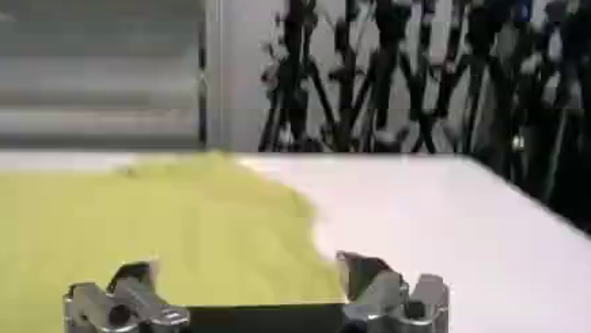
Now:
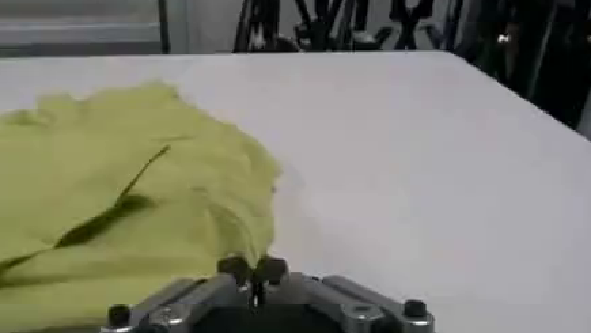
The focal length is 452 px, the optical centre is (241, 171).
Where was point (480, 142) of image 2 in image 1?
[506, 245]
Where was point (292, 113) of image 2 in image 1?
[332, 212]
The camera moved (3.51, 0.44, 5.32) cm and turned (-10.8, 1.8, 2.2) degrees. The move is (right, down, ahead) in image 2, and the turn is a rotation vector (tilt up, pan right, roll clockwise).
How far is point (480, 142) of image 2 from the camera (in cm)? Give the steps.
Match in image 1: (506, 245)
Lens distortion: small
Corrected for the turn = (506, 245) rotated by (10.8, -1.8, -2.2) degrees = (486, 149)
Parallax in y = 149 - 142 = 7 px, too small to triangulate
Depth by eye ≈ 41.3 cm
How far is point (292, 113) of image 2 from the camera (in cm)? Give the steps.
Match in image 1: (332, 212)
Lens distortion: small
Corrected for the turn = (332, 212) rotated by (10.8, -1.8, -2.2) degrees = (317, 123)
Parallax in x = 317 - 292 = 25 px
Pixels from centre = 317 - 241 = 76 px
Depth = (focal length × move right - pixels from centre × move ahead) / parallax = (452 × 3.51 - 76 × 5.32) / 25 = (1586.52 - 404.32) / 25 = 1182.2 / 25 = 47.3 cm
